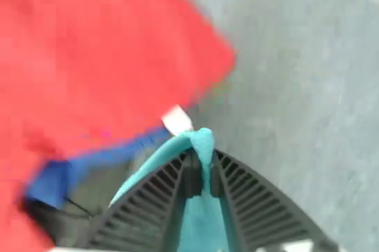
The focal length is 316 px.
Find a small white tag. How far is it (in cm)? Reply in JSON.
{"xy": [179, 119], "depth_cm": 22.2}
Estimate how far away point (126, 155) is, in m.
0.22
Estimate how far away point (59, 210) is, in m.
0.21
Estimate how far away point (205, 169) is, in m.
0.13
